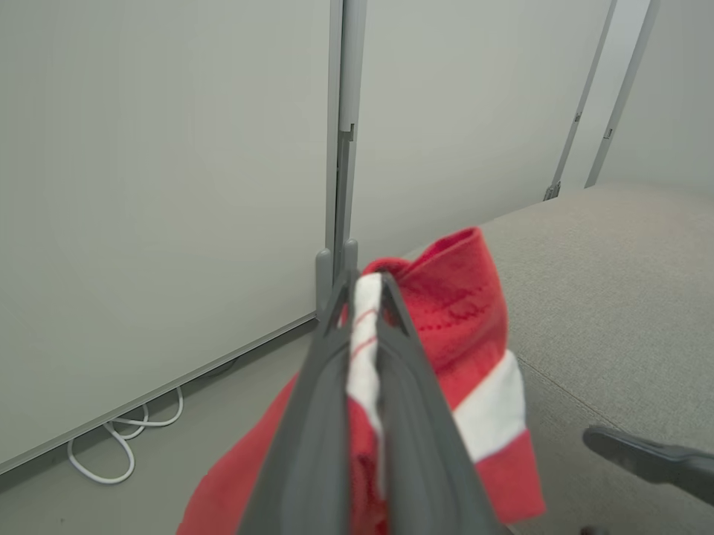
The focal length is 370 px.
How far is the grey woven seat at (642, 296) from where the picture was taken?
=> About 46.7 centimetres.
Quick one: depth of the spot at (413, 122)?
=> About 78.9 centimetres.
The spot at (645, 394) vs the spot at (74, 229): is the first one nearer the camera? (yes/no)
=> Yes.
